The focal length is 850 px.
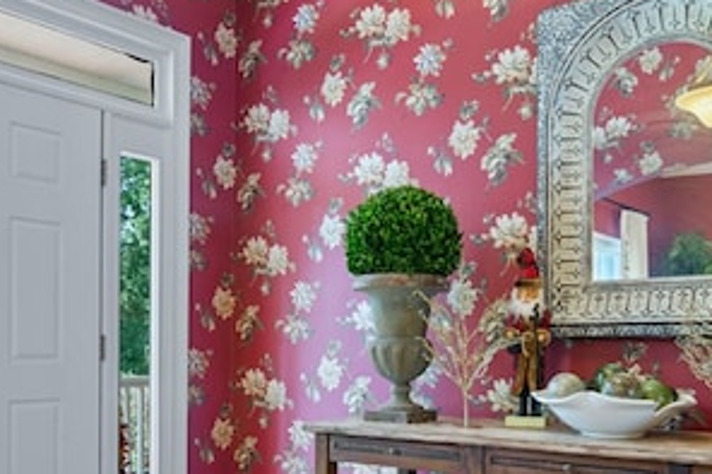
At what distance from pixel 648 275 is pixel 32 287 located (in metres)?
2.24

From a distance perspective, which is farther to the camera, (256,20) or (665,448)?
(256,20)

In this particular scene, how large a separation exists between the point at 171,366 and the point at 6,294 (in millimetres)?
788

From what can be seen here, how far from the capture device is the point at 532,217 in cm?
305

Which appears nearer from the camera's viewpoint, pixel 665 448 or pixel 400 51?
pixel 665 448

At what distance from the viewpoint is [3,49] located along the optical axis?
3324 mm

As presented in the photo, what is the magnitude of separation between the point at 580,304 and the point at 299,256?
1380 millimetres

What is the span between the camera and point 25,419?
322 centimetres

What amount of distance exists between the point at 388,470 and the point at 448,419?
515 millimetres

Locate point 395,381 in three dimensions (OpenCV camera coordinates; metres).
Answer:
(0.14, 0.50, 2.88)

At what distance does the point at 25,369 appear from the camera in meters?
3.24

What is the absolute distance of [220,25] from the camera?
13.5 feet

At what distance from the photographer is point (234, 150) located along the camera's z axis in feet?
13.5

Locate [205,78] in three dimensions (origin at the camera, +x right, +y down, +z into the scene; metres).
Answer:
(-0.67, -0.70, 4.01)

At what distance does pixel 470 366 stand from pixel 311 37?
5.44 feet

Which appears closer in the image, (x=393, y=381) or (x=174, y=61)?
(x=393, y=381)

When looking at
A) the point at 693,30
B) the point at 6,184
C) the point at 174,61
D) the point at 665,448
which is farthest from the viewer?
the point at 174,61

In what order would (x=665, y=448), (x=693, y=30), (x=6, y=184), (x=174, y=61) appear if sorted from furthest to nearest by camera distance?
1. (x=174, y=61)
2. (x=6, y=184)
3. (x=693, y=30)
4. (x=665, y=448)

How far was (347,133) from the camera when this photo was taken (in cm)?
366

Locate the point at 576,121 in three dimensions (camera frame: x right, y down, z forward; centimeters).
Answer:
(76, -39, 294)

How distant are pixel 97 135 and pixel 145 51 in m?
0.46

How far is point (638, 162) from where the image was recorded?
279 cm

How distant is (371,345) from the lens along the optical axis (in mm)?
2925
